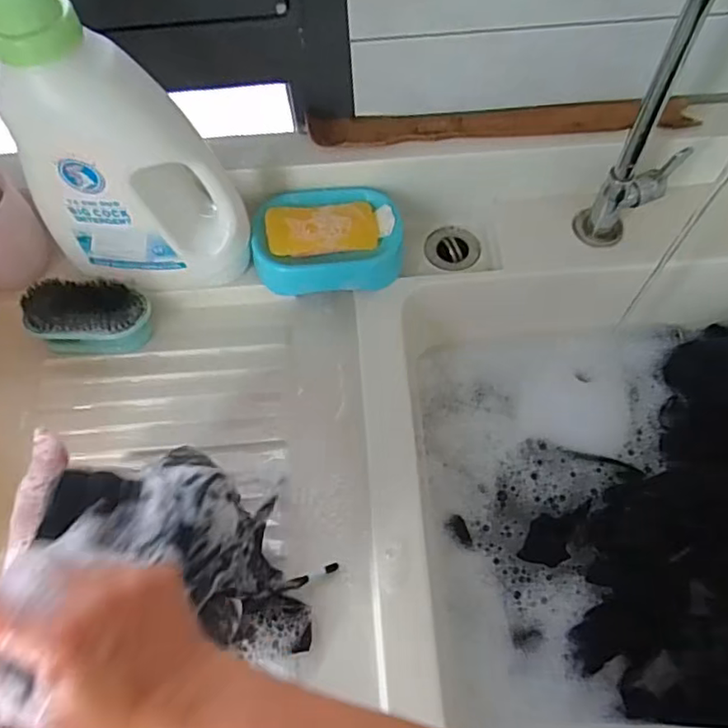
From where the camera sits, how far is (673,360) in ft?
2.137

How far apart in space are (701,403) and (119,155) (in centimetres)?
58.8

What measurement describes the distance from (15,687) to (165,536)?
0.103 metres

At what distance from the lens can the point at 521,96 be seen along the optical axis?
22.98 inches

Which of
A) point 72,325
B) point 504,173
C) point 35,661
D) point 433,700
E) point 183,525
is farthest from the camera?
point 504,173

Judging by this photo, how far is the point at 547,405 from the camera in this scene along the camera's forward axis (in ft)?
2.088

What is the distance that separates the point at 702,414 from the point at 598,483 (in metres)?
0.131

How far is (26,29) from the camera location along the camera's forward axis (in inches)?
15.70

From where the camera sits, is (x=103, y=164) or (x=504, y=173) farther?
(x=504, y=173)

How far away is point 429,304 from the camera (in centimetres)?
65.1

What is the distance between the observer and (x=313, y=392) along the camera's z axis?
0.561 metres

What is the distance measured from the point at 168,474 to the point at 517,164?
449mm

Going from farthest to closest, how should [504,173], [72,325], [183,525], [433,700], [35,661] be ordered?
[504,173]
[72,325]
[433,700]
[183,525]
[35,661]

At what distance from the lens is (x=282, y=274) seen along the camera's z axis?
58.2 centimetres

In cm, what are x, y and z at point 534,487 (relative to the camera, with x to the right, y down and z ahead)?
(17.5, 12.7, 60.8)

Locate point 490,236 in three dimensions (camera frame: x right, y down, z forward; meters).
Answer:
(0.134, -0.134, 0.641)

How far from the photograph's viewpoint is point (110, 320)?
0.557 meters

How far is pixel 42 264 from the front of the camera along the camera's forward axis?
22.86 inches

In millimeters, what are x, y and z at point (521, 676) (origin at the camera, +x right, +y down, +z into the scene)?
(140, 278, 523)

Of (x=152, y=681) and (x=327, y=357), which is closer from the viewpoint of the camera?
(x=152, y=681)

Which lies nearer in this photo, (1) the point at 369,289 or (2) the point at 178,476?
(2) the point at 178,476

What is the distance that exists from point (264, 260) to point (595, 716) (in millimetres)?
505

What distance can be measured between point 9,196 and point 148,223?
13.9cm
